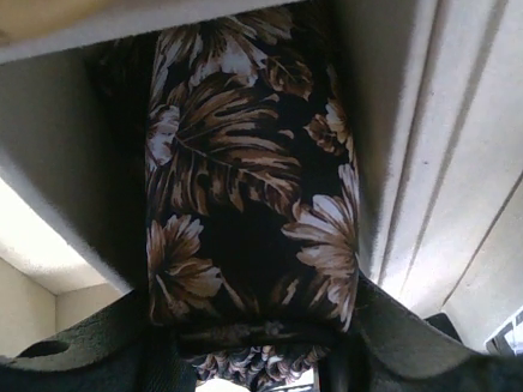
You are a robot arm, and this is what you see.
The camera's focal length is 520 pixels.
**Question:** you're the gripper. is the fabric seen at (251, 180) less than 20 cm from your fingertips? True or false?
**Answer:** true

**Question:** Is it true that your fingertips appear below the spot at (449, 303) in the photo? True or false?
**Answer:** false

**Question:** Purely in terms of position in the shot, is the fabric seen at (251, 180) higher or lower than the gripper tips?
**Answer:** higher

